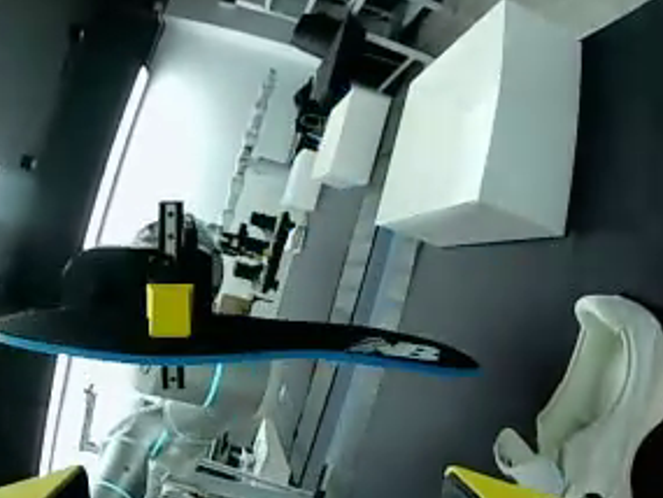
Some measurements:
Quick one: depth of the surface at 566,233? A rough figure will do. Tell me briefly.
I'd estimate 2 feet.

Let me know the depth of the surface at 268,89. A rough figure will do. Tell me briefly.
Somewhere near 14 feet.

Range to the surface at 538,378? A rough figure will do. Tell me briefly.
Around 2 feet.

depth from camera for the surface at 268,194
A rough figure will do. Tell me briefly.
Maybe 15 feet.

